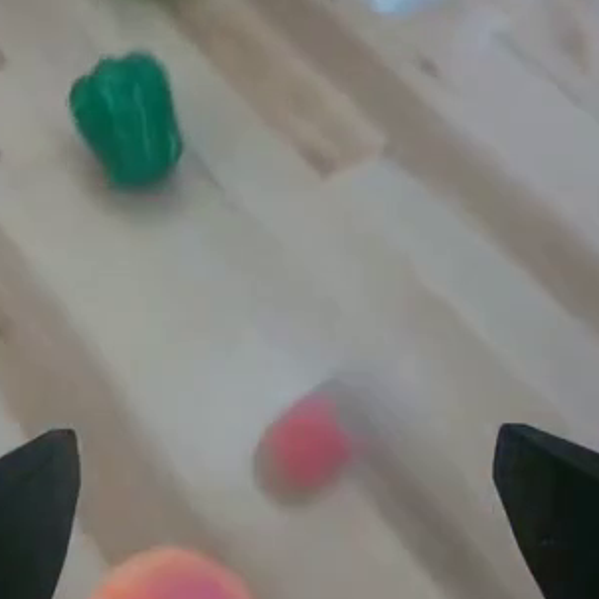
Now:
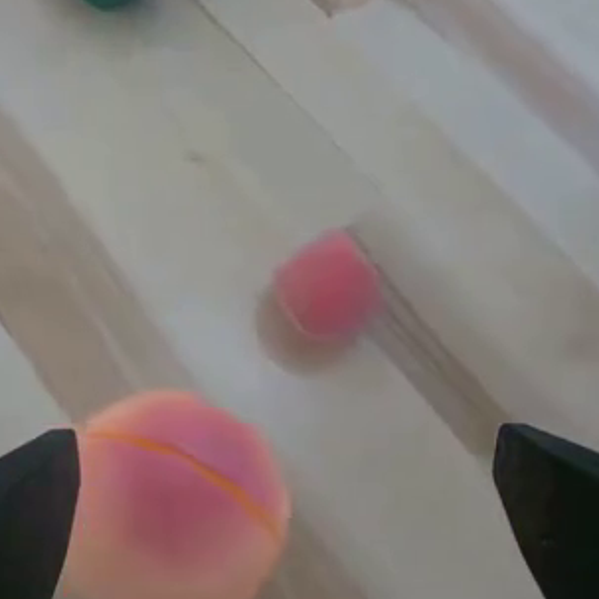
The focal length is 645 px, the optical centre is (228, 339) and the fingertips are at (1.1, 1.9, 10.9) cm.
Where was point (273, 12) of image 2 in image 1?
[275, 178]
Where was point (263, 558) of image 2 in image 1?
out of view
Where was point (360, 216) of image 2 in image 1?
[345, 366]
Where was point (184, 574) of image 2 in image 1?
out of view
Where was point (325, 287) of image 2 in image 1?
[304, 444]
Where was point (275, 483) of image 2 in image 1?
out of view
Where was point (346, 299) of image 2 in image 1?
[322, 453]
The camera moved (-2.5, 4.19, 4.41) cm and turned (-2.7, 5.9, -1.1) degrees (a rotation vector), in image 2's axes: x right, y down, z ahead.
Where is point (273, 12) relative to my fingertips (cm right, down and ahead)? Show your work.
Same point in image 1: (275, 178)
Lens distortion: small
Without the rotation = (275, 178) rotated by (2.7, -5.9, 1.1) degrees = (212, 146)
Parallax in y = 146 - 12 = 134 px
Pixels from centre = 146 - 339 = -193 px
Depth = (focal length · move down - pixels from centre · move ahead) / parallax = (645 · 4.19 - (-193) · 4.41) / 134 = (2702.55 - (-851.13)) / 134 = 3553.68 / 134 = 26.5 cm
Right of the camera = (x - centre x) · depth / focal length = (273 - 228) · 26.5 / 645 = 1.8 cm
Down from the camera = (y - centre y) · depth / focal length = (12 - 339) · 26.5 / 645 = -13.4 cm
Offset = (right, down, depth) - fingertips = (1.8, -13.4, 26.5) - (1.1, 1.9, 10.9) = (0.7, -15.3, 15.6) cm
Between the fingers? no
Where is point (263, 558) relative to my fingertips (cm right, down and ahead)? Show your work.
Same point in image 1: out of view, so can't triangulate
Depth ≈ 13.3 cm
Right of the camera = (x - centre x) · depth / focal length = (263 - 228) · 13.3 / 645 = 0.7 cm
Down from the camera = (y - centre y) · depth / focal length = (558 - 339) · 13.3 / 645 = 4.5 cm
Offset = (right, down, depth) - fingertips = (0.7, 4.5, 13.3) - (1.1, 1.9, 10.9) = (-0.4, 2.6, 2.4) cm
Between the fingers? no
